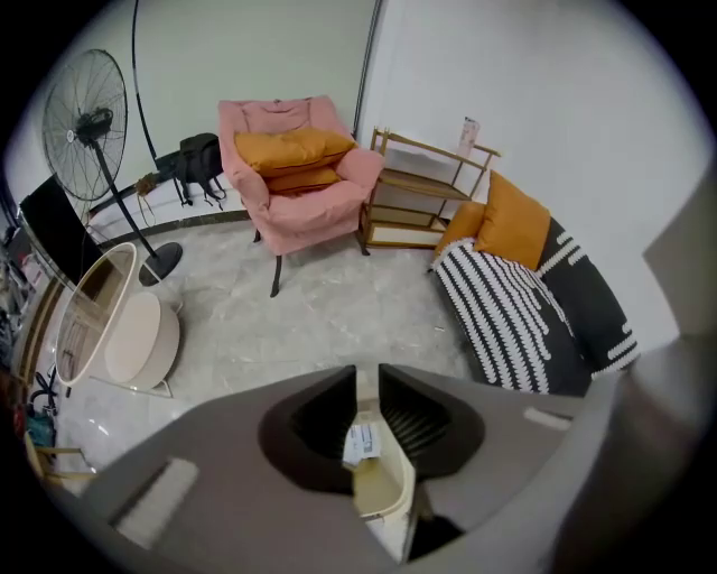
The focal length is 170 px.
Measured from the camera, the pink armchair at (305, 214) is 23.0 inches away.
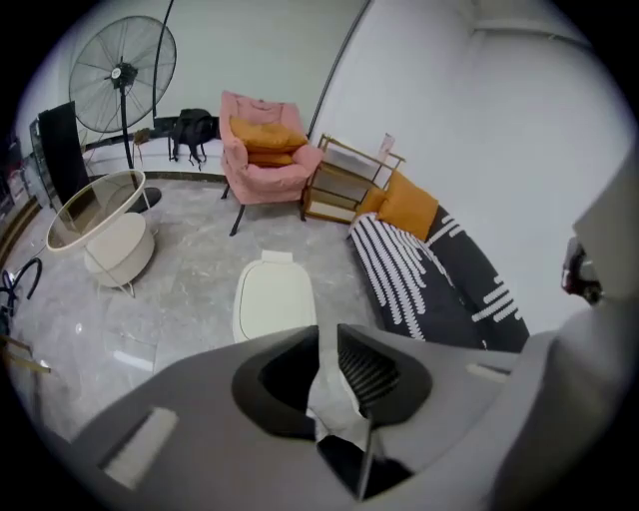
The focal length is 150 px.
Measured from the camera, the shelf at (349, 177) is 48.3 inches away.
